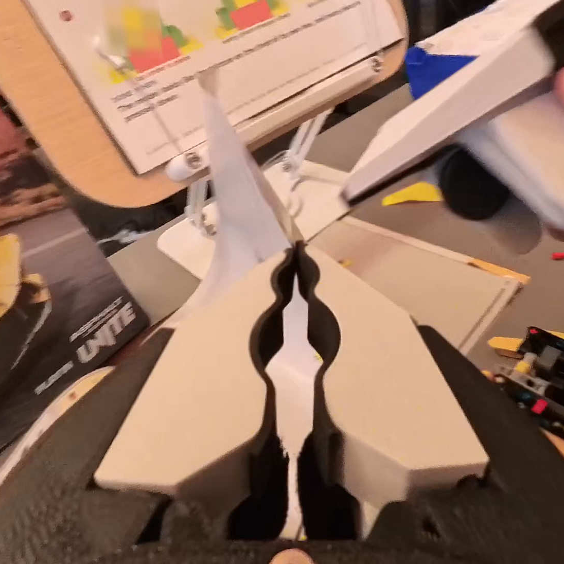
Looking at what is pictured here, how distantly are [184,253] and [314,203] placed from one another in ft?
0.51

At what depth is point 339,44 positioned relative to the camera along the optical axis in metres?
0.36

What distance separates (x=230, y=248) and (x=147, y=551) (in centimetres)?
13.5

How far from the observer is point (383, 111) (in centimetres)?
63.4

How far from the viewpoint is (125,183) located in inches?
11.63

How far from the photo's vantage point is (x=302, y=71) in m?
0.34

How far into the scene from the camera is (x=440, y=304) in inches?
12.52

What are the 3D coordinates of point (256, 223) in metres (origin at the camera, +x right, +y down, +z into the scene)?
(-0.009, -0.022, 0.157)

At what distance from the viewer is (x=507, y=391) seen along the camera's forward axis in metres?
0.23

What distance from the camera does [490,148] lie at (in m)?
0.12

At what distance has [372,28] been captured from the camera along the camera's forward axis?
1.223 ft

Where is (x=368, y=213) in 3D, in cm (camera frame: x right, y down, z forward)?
(9.3, -7.3, 43.7)

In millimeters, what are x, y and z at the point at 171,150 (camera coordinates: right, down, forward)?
(-78, -94, 302)

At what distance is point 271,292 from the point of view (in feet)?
0.35
